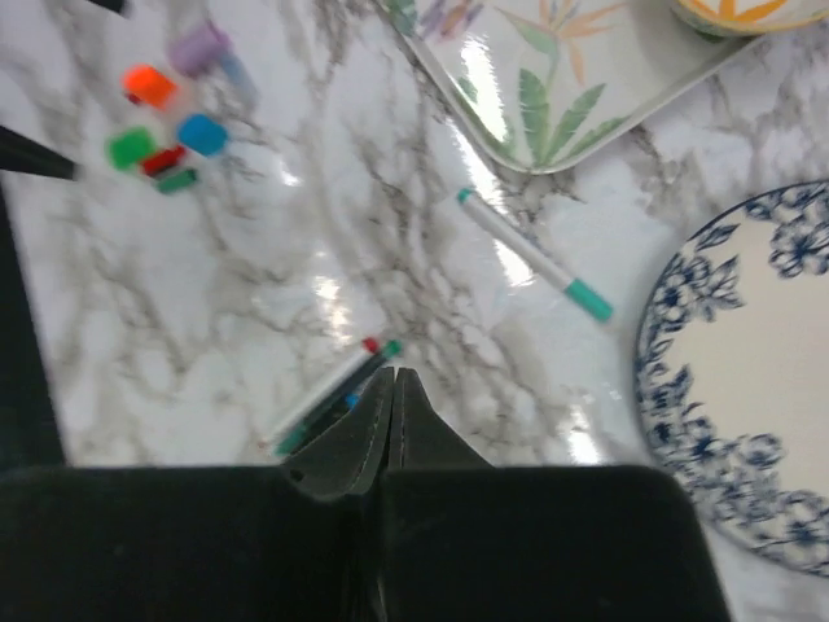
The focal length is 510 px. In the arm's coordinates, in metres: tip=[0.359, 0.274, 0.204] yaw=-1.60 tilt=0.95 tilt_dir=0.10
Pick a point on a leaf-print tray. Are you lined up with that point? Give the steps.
Leaf-print tray: pixel (548, 78)
Spot straight below the gripper: (460, 362)
Gap right in the image ~ 0.061 m
Gap up in the image ~ 0.183 m
Image right, in the arm's axes = (cos(yaw), sin(yaw)) = (cos(-1.60), sin(-1.60)) = (-0.029, -1.000)
Image up, in the arm's axes = (-sin(yaw), cos(yaw)) = (1.000, -0.029)
Move = gap right * image right + gap up * image up = 0.061 * (-0.029, -1.000) + 0.183 * (1.000, -0.029) = (0.181, -0.066) m
New position = tip + move = (0.359, 0.274) + (0.181, -0.066) = (0.540, 0.208) m
Length of the move = sqrt(0.181**2 + (-0.066)**2) = 0.193 m
Lined up (within 0.02 m)? 0.193 >= 0.02, so no
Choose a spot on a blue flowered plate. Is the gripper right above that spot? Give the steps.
Blue flowered plate: pixel (732, 344)
Spot straight below the gripper: (460, 362)
Gap right in the image ~ 0.162 m
Gap up in the image ~ 0.011 m
Image right, in the arm's axes = (cos(yaw), sin(yaw)) = (cos(-1.60), sin(-1.60)) = (-0.029, -1.000)
Image up, in the arm's axes = (-sin(yaw), cos(yaw)) = (1.000, -0.029)
Move = gap right * image right + gap up * image up = 0.162 * (-0.029, -1.000) + 0.011 * (1.000, -0.029) = (0.006, -0.162) m
New position = tip + move = (0.359, 0.274) + (0.006, -0.162) = (0.365, 0.112) m
Length of the move = sqrt(0.006**2 + (-0.162)**2) = 0.162 m
Lined up (within 0.02 m)? 0.162 >= 0.02, so no
